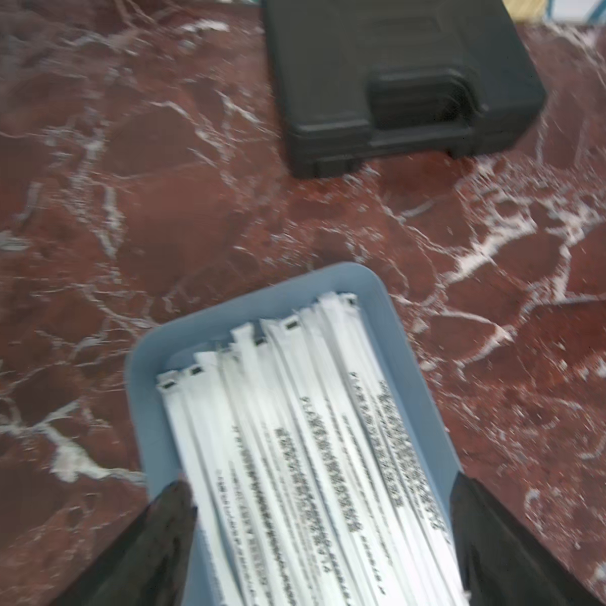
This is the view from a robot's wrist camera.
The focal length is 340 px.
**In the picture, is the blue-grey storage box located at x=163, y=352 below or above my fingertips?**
above

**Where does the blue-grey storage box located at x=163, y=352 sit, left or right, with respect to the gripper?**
left

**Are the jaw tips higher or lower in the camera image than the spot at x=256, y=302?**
lower

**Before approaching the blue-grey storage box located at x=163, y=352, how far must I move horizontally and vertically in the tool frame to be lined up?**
118 millimeters to the left, 58 millimeters down

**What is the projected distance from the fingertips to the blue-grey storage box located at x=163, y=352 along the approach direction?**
about 147 millimeters

